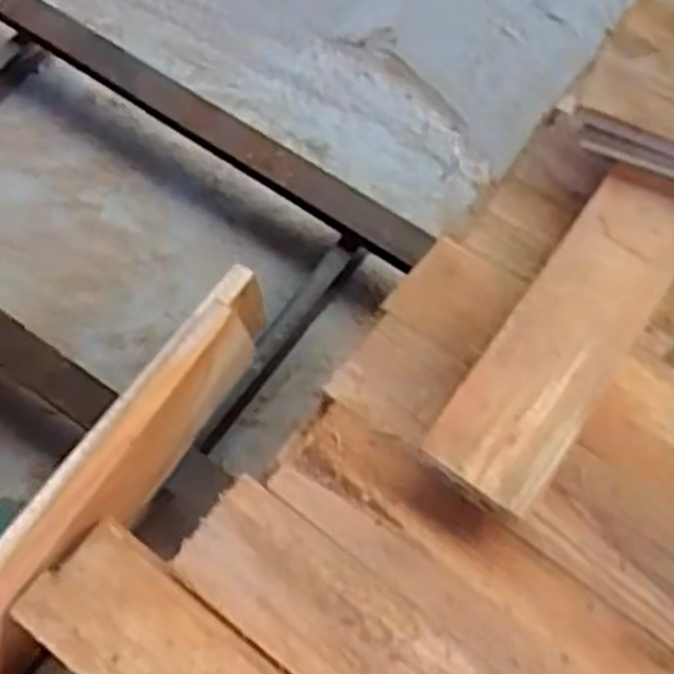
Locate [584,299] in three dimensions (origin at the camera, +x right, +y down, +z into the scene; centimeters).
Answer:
(13.4, -2.2, 49.5)

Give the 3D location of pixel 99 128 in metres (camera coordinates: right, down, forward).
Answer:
(-0.377, -0.335, 1.443)

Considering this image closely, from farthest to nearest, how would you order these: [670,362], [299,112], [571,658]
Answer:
[299,112]
[670,362]
[571,658]

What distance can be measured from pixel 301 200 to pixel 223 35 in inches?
14.69

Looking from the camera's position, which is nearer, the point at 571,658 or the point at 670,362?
the point at 571,658

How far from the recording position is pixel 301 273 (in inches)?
53.40

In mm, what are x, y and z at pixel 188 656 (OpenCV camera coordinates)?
(-72, 154, 460)

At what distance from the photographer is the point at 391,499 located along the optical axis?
1.609 ft

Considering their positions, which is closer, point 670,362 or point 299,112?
point 670,362

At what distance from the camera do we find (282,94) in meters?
1.489

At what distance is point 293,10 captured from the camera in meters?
1.515

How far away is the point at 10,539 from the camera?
19.15 inches

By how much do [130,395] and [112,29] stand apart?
111.2 cm

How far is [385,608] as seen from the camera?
1.544 feet

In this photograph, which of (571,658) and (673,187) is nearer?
(571,658)

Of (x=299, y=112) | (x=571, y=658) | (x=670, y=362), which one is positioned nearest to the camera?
(x=571, y=658)

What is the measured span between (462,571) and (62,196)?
1141 millimetres

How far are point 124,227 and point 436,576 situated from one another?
1070 millimetres

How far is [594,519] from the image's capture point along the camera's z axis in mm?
491

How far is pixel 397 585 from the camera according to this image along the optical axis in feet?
1.558

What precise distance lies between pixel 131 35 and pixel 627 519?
4.119ft

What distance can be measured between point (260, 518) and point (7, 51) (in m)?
1.215

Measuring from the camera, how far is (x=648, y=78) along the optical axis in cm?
51.5
